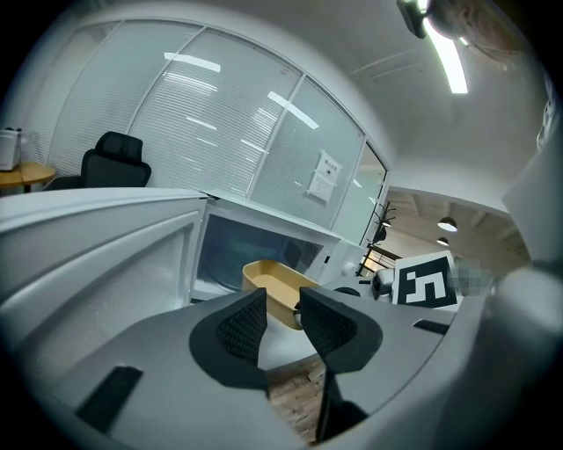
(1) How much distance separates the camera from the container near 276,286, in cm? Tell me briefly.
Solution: Its depth is about 29.0 cm.
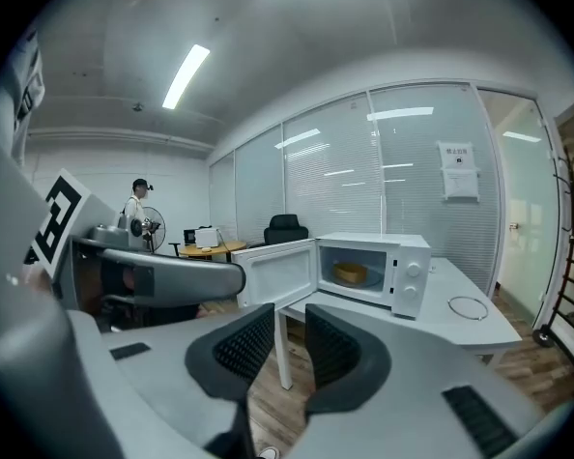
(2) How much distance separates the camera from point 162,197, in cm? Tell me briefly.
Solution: Its depth is about 236.4 cm.
